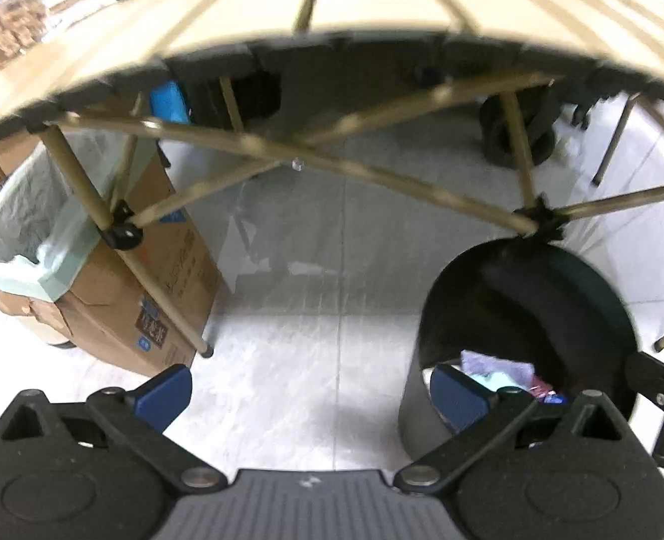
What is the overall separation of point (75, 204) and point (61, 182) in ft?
0.78

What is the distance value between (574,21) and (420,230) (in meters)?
0.57

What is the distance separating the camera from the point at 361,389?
534 millimetres

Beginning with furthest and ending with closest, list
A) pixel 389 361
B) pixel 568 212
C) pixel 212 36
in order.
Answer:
pixel 389 361 > pixel 568 212 > pixel 212 36

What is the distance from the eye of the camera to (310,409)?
52.2 centimetres

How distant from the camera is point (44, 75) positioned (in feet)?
0.47

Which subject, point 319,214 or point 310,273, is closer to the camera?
point 310,273

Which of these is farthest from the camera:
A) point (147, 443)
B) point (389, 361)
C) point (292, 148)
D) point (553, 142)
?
point (553, 142)

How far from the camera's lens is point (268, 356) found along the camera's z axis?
57.4 cm

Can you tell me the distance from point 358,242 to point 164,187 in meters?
0.36

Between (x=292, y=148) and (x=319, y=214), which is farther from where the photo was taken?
(x=319, y=214)

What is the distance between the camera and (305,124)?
2.997 ft

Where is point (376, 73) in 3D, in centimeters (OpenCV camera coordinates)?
(14.5, -60.8, 104.7)

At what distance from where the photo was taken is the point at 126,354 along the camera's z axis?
1.483 ft

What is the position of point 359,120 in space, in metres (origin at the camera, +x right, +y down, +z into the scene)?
(0.018, -0.097, 0.229)

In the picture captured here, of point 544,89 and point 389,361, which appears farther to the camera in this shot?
point 544,89

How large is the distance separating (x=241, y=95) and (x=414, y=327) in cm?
54.9

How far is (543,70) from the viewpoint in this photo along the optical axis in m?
0.10

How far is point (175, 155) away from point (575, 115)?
1.13 m

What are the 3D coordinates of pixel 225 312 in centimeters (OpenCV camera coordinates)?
(-18.4, 7.2, 62.5)

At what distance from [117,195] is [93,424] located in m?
0.33

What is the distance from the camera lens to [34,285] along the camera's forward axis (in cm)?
27.4

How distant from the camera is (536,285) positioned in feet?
1.17
